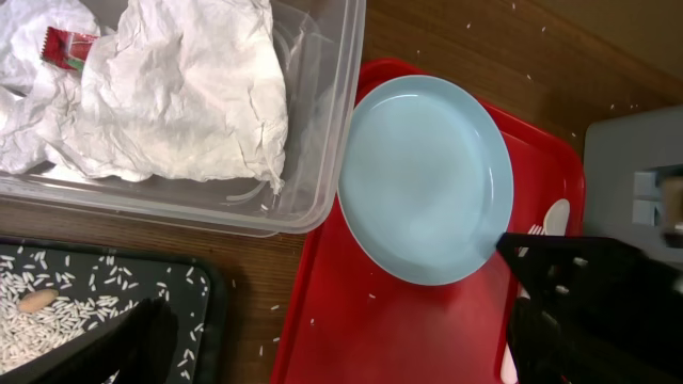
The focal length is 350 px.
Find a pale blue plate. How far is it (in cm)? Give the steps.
Position in the image: (425, 180)
Edges: (407, 280), (449, 82)
Apparent size = √((449 − 407)² + (280 − 82)²) = 202 px
Actual size ≈ 18.4 cm
Depth = focal length × actual size ÷ apparent size = 350 × 18.4 ÷ 202 = 31.9 cm
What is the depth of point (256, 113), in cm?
24.2
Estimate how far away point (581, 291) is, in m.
0.206
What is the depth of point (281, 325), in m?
0.266
